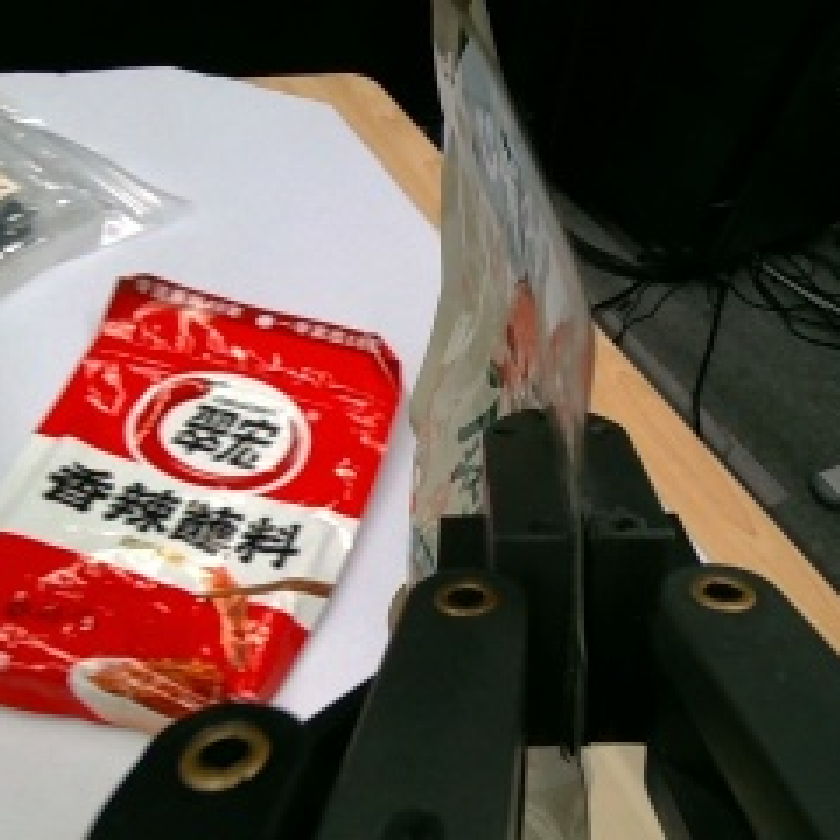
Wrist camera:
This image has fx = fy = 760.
The red seasoning packet near <124, 610> has a width of 21 cm.
